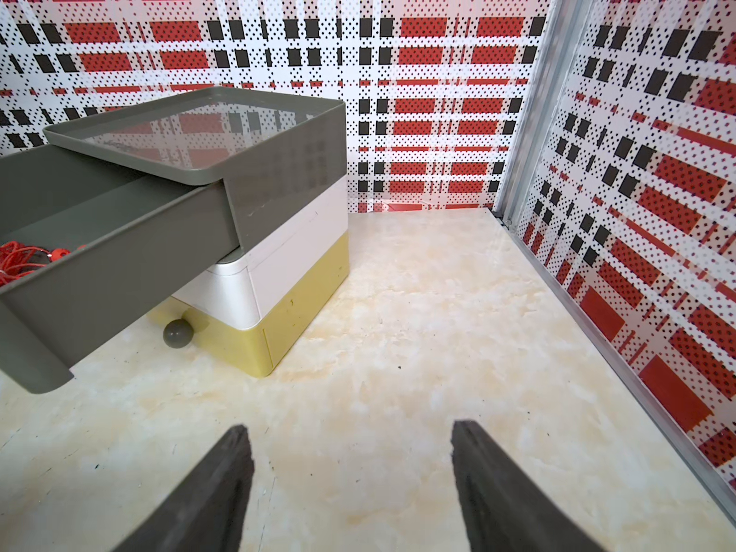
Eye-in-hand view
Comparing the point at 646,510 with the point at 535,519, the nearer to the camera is the point at 535,519.
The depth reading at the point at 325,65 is 47.7 cm.
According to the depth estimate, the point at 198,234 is 20.9 cm from the camera.
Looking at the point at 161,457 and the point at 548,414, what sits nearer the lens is the point at 161,457.
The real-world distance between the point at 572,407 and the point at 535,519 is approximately 32.8 cm.
